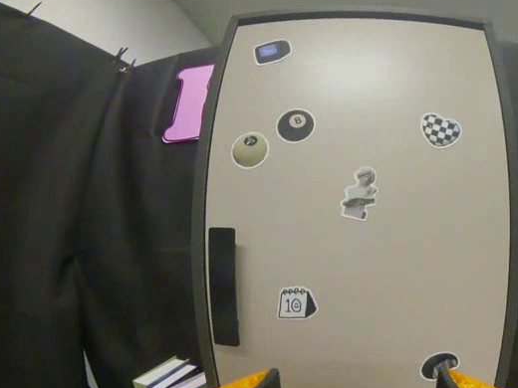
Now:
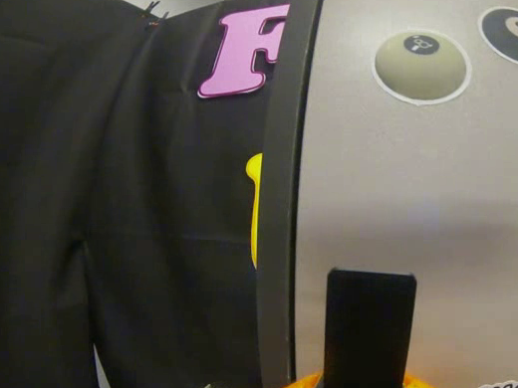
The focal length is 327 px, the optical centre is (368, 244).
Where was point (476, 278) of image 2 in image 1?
[270, 235]
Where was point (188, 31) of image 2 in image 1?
[152, 82]
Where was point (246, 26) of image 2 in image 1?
[197, 81]
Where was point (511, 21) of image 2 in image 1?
[292, 118]
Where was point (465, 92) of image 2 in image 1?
[265, 160]
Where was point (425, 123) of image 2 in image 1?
[249, 176]
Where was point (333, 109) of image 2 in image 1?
[217, 173]
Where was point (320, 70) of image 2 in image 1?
[213, 156]
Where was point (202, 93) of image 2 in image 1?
[165, 138]
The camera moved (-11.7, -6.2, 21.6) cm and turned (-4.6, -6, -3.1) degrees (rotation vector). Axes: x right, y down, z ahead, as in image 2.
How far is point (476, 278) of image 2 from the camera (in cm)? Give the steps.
Match in image 1: (270, 235)
Lens distortion: too large to triangulate
Depth by eye ≈ 13.9 cm
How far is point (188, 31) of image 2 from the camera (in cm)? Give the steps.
Match in image 1: (152, 82)
Lens distortion: too large to triangulate
Depth by eye ≈ 64.0 cm
